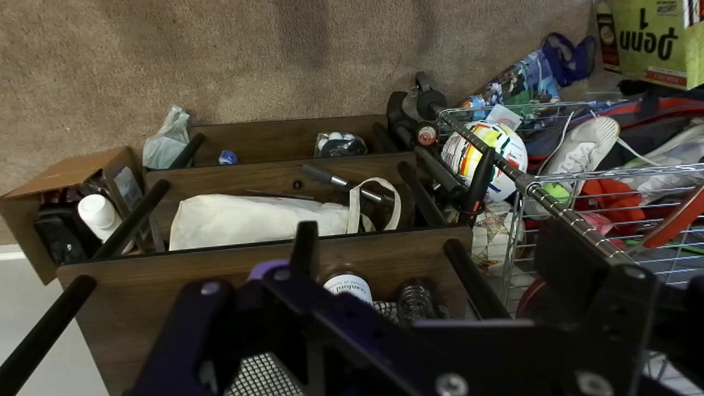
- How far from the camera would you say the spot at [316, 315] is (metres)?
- 0.091 m.
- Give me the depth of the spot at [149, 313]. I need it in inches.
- 23.3 in.
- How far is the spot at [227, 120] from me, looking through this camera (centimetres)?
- 110.5 cm.
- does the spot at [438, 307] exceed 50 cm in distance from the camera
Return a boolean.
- True
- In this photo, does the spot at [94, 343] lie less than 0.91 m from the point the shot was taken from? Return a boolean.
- True
